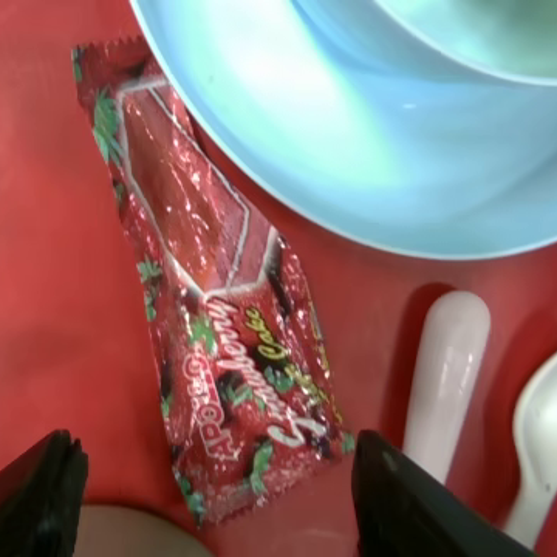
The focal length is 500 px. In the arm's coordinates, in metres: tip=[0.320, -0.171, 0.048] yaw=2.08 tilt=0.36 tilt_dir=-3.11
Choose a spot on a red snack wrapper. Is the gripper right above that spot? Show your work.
Red snack wrapper: at (218, 333)
Going straight down, the gripper lands at: (185, 374)
Gap right in the image: about 0.009 m
Gap up in the image: about 0.012 m
Image right, in the arm's axes = (cos(yaw), sin(yaw)) = (cos(2.08), sin(2.08)) = (-0.487, 0.873)
Image up, in the arm's axes = (-sin(yaw), cos(yaw)) = (-0.873, -0.487)
Move = gap right * image right + gap up * image up = 0.009 * (-0.487, 0.873) + 0.012 * (-0.873, -0.487) = (-0.015, 0.002) m
Goal = tip + move = (0.320, -0.171) + (-0.015, 0.002) = (0.305, -0.169) m
Distance to move = sqrt((-0.015)^2 + 0.002^2) = 0.015 m
Lined up (within 0.02 m)? 0.015 < 0.02, so yes
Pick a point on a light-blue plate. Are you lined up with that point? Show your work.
Light-blue plate: at (373, 147)
Going straight down, the gripper lands at: (185, 374)
Gap right in the image: about 0.055 m
Gap up in the image: about 0.066 m
Image right, in the arm's axes = (cos(yaw), sin(yaw)) = (cos(2.08), sin(2.08)) = (-0.487, 0.873)
Image up, in the arm's axes = (-sin(yaw), cos(yaw)) = (-0.873, -0.487)
Move = gap right * image right + gap up * image up = 0.055 * (-0.487, 0.873) + 0.066 * (-0.873, -0.487) = (-0.084, 0.016) m
Goal = tip + move = (0.320, -0.171) + (-0.084, 0.016) = (0.236, -0.155) m
Distance to move = sqrt((-0.084)^2 + 0.016^2) = 0.086 m
Lined up (within 0.02 m)? 0.086 >= 0.02, so no
